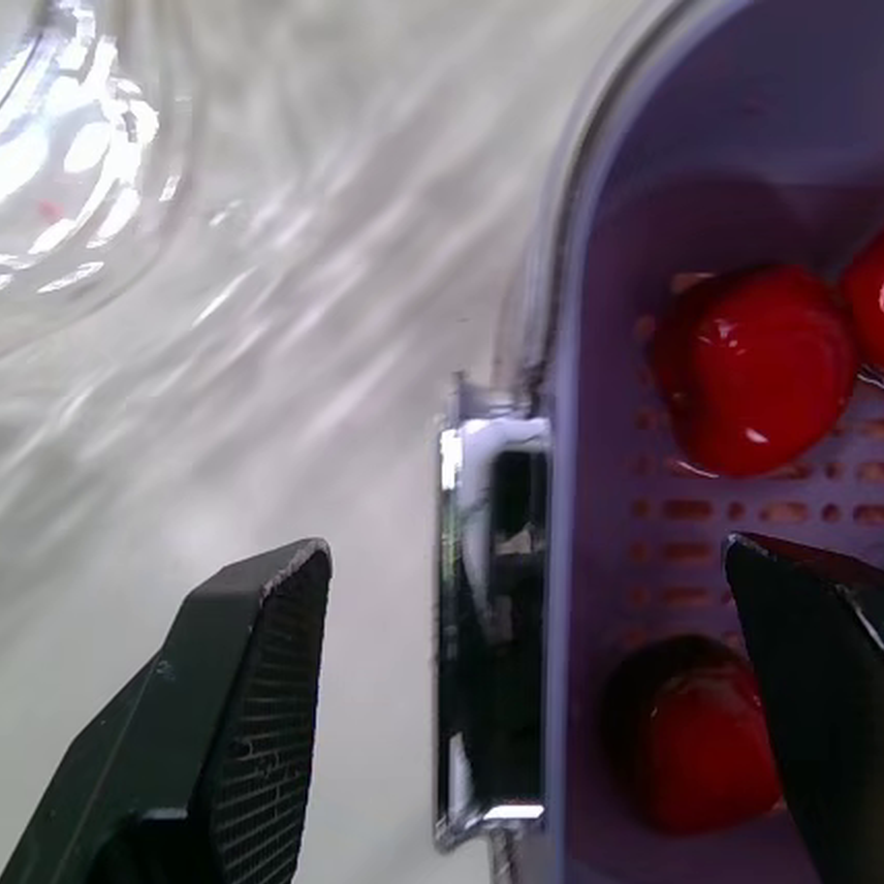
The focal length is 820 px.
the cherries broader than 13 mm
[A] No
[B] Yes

B

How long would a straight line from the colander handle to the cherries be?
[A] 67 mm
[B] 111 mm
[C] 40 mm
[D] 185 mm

A

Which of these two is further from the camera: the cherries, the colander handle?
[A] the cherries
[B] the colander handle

A

